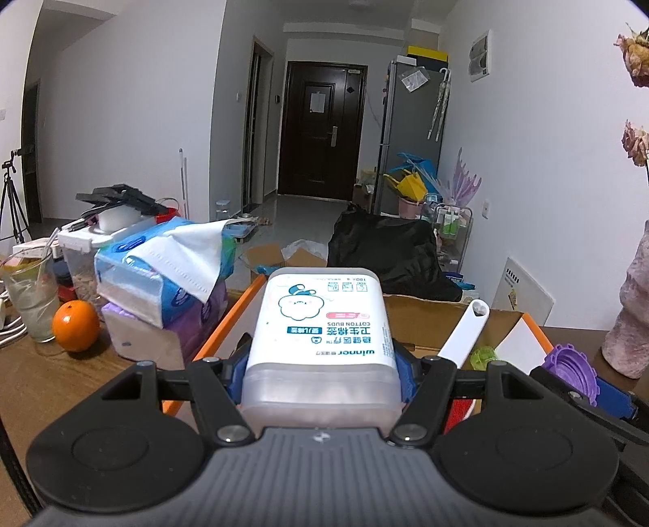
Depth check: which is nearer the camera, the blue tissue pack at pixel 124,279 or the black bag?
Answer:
The blue tissue pack
